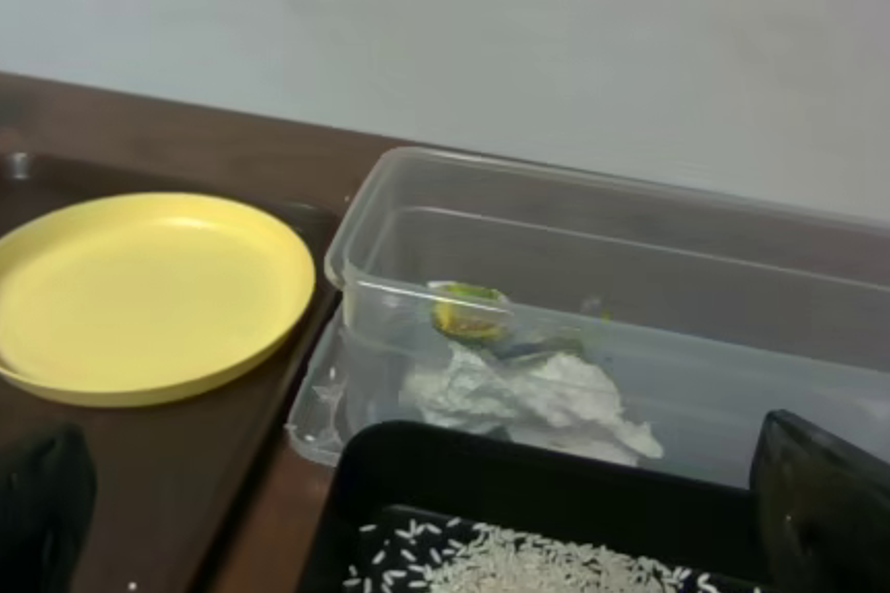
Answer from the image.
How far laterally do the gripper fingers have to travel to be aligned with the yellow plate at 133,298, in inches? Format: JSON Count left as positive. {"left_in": 6}
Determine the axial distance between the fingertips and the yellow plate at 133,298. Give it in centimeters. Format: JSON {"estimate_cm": 26}
